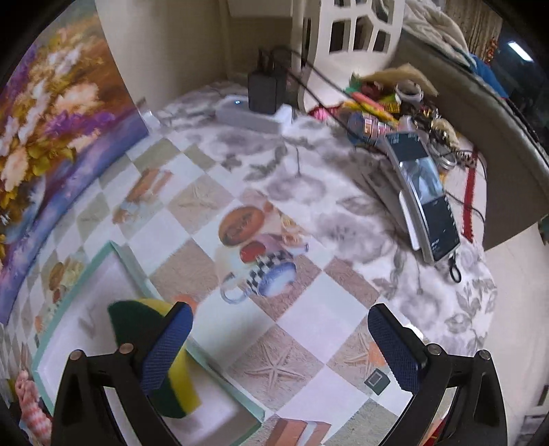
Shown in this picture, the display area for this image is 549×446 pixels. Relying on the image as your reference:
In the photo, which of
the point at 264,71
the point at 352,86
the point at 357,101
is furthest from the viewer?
the point at 352,86

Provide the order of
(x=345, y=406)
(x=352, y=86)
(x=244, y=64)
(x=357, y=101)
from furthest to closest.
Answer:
(x=244, y=64), (x=352, y=86), (x=357, y=101), (x=345, y=406)

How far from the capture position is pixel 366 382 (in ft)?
0.506

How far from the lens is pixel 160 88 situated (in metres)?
0.307

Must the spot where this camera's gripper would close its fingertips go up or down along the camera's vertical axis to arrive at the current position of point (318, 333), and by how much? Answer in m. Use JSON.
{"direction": "down", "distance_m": 0.046}

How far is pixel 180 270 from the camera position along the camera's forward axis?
0.196 meters

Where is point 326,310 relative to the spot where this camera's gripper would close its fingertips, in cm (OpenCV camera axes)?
(4.4, 2.7, 5.5)

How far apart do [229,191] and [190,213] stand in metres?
0.051

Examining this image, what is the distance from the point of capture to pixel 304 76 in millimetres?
248

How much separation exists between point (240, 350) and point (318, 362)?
0.071 m

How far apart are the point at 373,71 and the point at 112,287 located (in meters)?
0.606

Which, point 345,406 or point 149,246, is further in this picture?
point 149,246

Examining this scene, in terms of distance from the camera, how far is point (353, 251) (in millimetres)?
207

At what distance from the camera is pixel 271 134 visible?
276mm

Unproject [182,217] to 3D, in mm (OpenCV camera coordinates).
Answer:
(-108, -27, 219)

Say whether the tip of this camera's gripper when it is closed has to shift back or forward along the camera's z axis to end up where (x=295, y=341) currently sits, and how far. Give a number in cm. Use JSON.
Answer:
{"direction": "forward", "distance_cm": 4.3}

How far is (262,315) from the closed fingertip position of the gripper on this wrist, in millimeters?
62

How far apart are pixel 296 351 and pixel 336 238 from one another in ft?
0.387

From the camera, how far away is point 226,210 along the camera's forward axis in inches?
8.82

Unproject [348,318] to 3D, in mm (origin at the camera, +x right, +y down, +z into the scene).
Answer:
(66, 72, 180)

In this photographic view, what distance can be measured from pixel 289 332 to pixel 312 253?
0.261ft

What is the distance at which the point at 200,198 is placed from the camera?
0.753ft

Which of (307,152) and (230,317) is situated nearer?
(230,317)

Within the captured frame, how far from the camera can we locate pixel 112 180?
0.792 ft

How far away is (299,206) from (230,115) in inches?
7.22

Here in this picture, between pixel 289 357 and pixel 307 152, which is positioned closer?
pixel 289 357

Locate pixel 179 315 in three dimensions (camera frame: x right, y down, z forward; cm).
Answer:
(-4.7, 3.5, 8.9)
